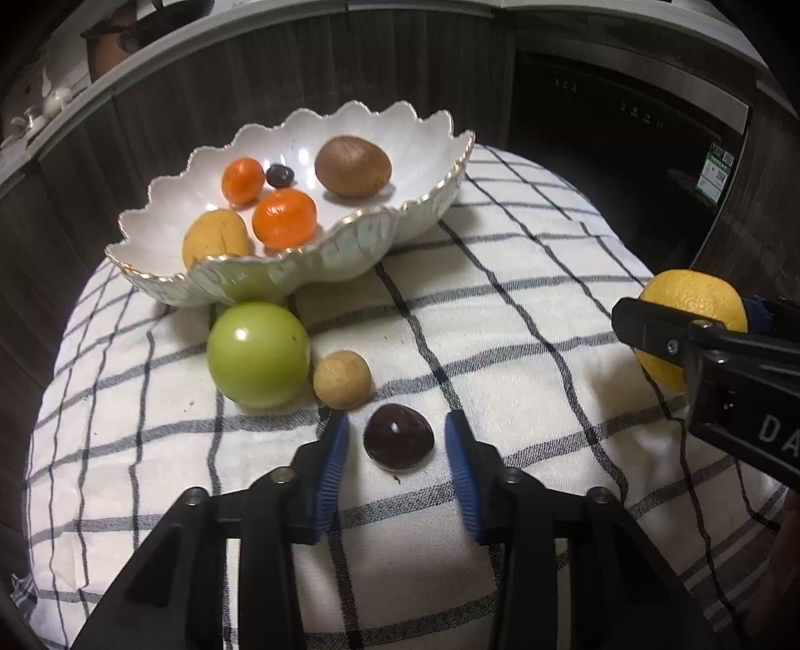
In the camera image, is the bowl at x=349, y=240 up or down from the cherry?
(A) up
(B) down
Answer: A
Compared with 10 mm, is the cherry narrower?
(A) Yes
(B) No
Answer: B
